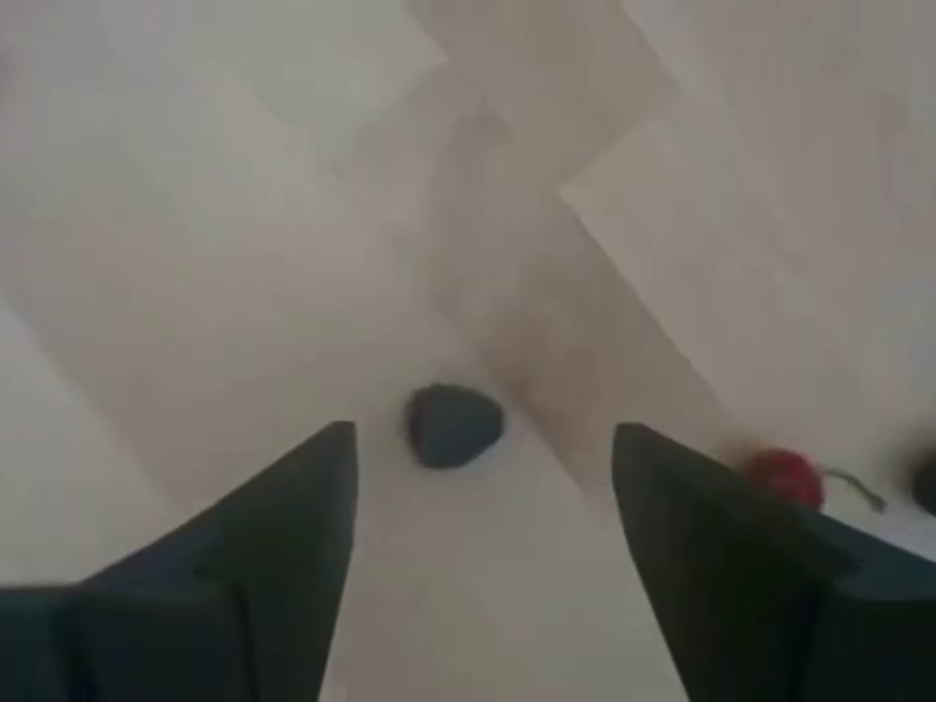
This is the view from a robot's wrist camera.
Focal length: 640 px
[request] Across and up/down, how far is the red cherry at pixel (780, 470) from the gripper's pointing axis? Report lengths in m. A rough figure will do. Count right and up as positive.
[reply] (0.08, -0.04)
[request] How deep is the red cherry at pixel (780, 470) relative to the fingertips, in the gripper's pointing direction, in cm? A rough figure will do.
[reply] 6
